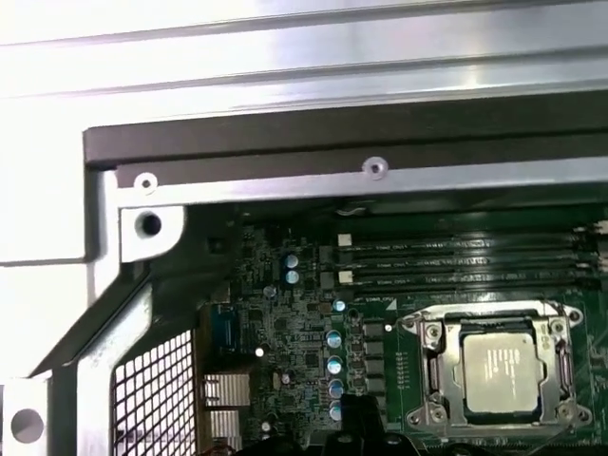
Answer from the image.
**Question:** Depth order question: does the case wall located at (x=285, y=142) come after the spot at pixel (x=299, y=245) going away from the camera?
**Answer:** No.

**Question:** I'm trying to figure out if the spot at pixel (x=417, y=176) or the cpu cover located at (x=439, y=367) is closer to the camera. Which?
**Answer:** The spot at pixel (x=417, y=176).

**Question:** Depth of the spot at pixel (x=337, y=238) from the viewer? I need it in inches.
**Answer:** Around 8.8 inches.

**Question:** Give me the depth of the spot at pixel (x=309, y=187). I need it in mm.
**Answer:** Around 80 millimeters.

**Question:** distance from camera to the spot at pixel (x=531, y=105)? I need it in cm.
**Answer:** Around 7.7 centimeters.

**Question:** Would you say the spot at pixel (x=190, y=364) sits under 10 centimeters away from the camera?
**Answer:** No.

